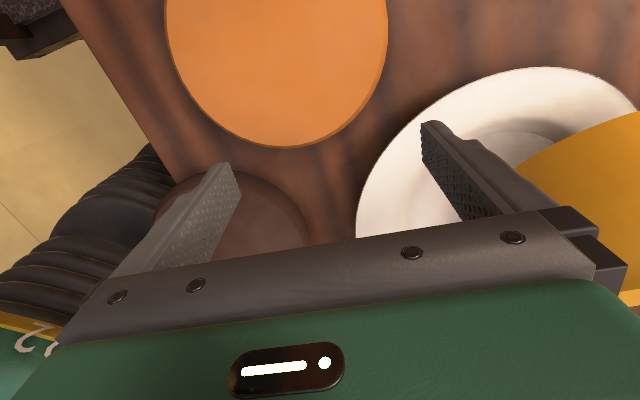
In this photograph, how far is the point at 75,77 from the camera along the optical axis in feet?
3.29

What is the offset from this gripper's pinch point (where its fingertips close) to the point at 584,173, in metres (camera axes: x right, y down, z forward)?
(0.144, 0.008, -0.010)

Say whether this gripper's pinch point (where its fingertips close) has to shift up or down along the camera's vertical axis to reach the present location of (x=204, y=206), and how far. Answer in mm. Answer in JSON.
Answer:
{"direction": "down", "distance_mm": 26}

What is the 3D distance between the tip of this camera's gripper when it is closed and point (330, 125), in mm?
74

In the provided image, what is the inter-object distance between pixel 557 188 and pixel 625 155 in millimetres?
33

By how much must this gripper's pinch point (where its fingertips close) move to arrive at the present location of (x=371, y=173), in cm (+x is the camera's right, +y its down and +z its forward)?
(4.0, 0.0, 7.7)

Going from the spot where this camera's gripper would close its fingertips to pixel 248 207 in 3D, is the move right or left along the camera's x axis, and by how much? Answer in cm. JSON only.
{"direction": "left", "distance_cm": 6.9}

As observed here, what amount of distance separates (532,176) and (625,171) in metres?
0.05

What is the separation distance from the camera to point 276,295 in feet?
0.21

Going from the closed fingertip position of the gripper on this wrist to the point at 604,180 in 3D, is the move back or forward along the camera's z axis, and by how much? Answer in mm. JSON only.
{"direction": "back", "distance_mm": 20}

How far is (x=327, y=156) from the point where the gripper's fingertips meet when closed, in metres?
0.10

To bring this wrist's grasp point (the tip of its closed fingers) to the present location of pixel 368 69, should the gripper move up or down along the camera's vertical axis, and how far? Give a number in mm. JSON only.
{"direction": "up", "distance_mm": 72}

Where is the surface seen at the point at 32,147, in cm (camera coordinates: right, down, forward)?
(-103.2, -18.8, 112.6)

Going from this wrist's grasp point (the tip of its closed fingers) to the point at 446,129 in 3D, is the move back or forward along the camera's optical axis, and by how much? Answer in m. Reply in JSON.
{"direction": "back", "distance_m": 0.030}

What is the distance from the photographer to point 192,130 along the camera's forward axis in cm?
27.6

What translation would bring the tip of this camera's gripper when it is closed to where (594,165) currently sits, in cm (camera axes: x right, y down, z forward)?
(14.8, 0.3, -1.2)

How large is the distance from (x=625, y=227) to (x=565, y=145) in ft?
0.20

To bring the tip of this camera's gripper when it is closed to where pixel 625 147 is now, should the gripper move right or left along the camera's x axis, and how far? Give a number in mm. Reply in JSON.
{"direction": "right", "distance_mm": 160}

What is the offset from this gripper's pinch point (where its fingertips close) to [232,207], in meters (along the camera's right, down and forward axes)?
(-0.052, 0.027, -0.007)

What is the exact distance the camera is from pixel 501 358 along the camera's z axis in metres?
0.04
